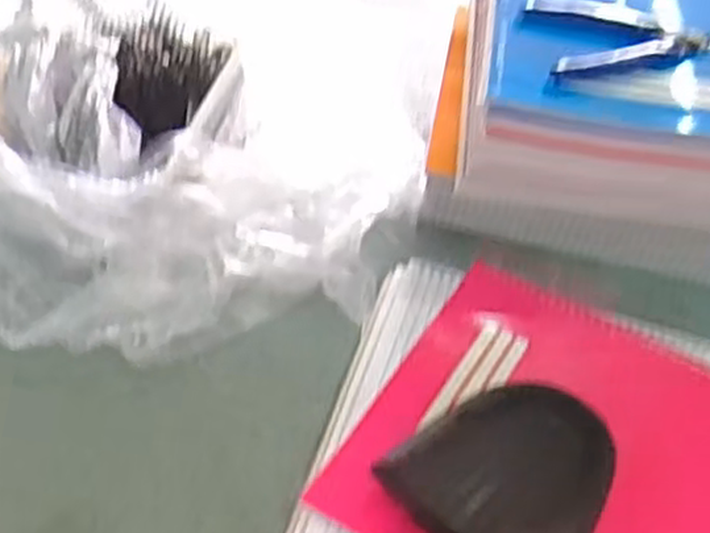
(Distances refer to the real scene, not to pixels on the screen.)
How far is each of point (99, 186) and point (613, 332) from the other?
0.307 metres

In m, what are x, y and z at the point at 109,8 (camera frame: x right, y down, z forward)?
(-0.186, -0.194, 0.677)

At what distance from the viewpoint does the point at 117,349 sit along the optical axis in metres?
0.501

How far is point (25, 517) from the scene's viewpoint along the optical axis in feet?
1.402

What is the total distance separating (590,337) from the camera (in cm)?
51.1

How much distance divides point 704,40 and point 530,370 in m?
0.239

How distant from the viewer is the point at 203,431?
0.476 meters

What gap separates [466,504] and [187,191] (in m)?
0.248

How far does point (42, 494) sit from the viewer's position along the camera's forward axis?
43.7 centimetres

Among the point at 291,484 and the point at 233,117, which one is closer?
the point at 291,484

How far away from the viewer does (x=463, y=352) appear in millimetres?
496

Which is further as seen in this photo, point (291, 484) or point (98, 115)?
point (98, 115)

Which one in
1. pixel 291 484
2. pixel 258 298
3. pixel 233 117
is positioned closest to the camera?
pixel 291 484

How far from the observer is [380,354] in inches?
19.37

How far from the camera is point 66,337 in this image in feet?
1.615

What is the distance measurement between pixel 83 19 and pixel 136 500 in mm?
397

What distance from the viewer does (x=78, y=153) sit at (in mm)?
532

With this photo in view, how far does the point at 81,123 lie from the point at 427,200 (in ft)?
0.734

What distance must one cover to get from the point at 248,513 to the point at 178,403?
7.8 centimetres

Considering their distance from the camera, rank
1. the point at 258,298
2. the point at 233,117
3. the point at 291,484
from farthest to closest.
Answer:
the point at 233,117, the point at 258,298, the point at 291,484

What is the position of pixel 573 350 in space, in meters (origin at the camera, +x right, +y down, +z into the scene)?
(0.124, 0.049, 0.504)

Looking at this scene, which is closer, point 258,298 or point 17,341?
point 17,341

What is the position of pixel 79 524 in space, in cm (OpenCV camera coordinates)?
(-13.7, 12.9, 43.0)
